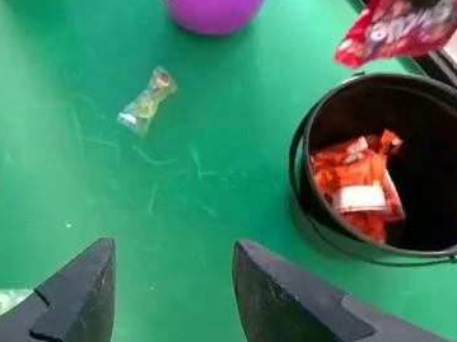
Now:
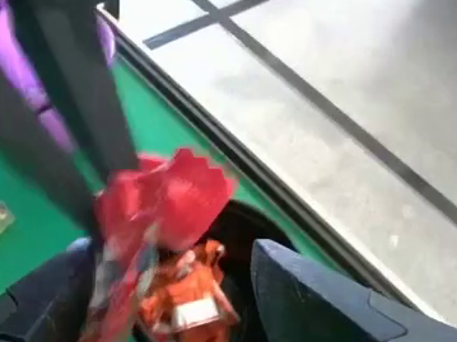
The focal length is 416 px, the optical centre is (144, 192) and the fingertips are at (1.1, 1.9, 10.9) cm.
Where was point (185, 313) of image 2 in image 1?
[350, 196]
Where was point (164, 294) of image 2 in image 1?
[331, 175]
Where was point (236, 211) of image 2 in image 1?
[426, 95]
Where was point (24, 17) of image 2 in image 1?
out of view
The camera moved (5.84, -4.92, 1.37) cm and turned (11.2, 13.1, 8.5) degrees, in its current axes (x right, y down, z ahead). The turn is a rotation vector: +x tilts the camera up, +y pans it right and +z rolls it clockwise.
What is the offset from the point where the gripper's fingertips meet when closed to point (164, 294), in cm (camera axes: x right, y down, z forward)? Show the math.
In image 1: (331, 175)
Lens distortion: small
Without the rotation = (331, 175) rotated by (-11.2, -13.1, -8.5) degrees = (228, 236)
Parallax in x = 228 - 164 = 64 px
Pixels from centre = 228 - 144 = 84 px
Depth = (focal length * move right - pixels from centre * move ahead) / parallax = (416 * 5.84 - 84 * 1.37) / 64 = (2429.44 - 115.08) / 64 = 2314.36 / 64 = 36.2 cm
Right of the camera = (x - centre x) * depth / focal length = (164 - 144) * 36.2 / 416 = 1.7 cm
Down from the camera = (y - centre y) * depth / focal length = (294 - 192) * 36.2 / 416 = 8.9 cm
Offset = (right, down, depth) - fingertips = (1.7, 8.9, 36.2) - (1.1, 1.9, 10.9) = (0.6, 7.0, 25.3) cm
Between the fingers? no
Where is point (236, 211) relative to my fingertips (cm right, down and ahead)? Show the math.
In image 1: (426, 95)
Lens distortion: small
Without the rotation = (426, 95) rotated by (-11.2, -13.1, -8.5) degrees = (289, 156)
Parallax in y = 156 - 211 = -55 px
Pixels from centre = 156 - 192 = -36 px
Depth = (focal length * move down - pixels from centre * move ahead) / parallax = (416 * (-4.92) - (-36) * 1.37) / (-55) = (-2046.72 - (-49.32)) / (-55) = -1997.4 / (-55) = 36.3 cm
Right of the camera = (x - centre x) * depth / focal length = (236 - 144) * 36.3 / 416 = 8.0 cm
Down from the camera = (y - centre y) * depth / focal length = (211 - 192) * 36.3 / 416 = 1.7 cm
Offset = (right, down, depth) - fingertips = (8.0, 1.7, 36.3) - (1.1, 1.9, 10.9) = (6.9, -0.2, 25.4) cm
Between the fingers? no
